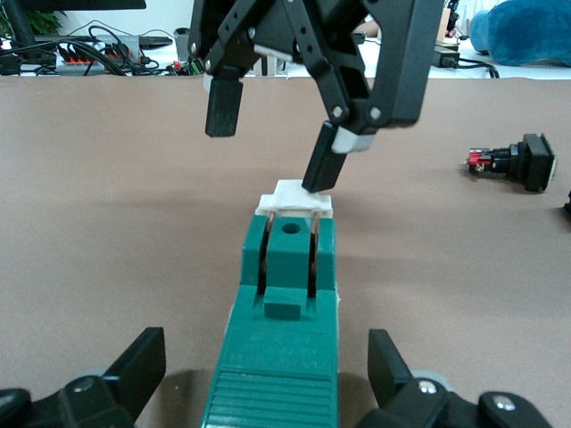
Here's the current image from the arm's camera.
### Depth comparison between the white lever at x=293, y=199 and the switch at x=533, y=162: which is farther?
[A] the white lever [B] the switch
B

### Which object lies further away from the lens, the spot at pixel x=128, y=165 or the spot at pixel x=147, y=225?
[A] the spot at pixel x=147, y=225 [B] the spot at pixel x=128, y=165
B

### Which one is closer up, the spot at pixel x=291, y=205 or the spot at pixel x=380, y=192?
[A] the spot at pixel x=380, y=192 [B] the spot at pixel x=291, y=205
B

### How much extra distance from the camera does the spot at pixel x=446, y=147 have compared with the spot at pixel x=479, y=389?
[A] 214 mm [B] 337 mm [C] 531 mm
A

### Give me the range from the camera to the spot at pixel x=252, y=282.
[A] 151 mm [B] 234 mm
A

